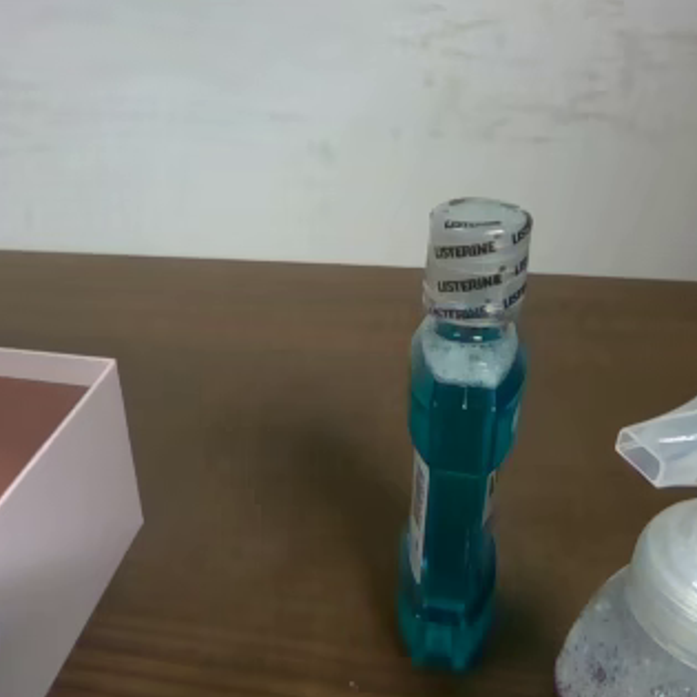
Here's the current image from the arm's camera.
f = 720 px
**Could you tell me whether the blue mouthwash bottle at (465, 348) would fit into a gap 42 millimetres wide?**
Yes

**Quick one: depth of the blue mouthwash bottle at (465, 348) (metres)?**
0.216 metres

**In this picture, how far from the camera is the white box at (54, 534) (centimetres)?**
26.3 centimetres

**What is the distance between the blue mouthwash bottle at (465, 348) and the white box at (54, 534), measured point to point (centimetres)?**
16.4 centimetres

